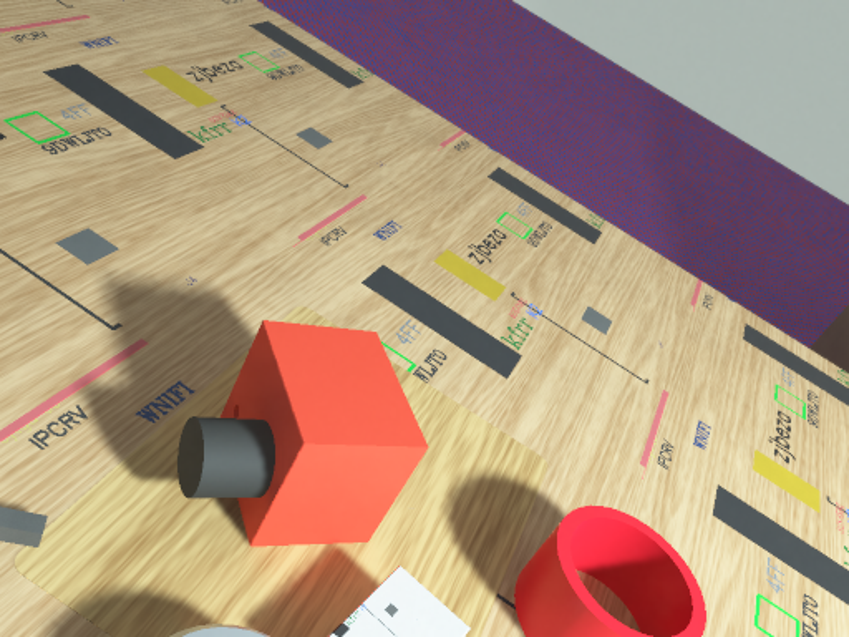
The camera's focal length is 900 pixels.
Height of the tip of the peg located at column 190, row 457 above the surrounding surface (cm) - 3.6 cm
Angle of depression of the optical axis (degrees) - 32 degrees
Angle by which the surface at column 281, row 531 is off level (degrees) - 90 degrees
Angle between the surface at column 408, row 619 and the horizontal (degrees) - 0 degrees
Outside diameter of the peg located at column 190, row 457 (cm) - 3.9 cm
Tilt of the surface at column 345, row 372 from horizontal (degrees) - 0 degrees
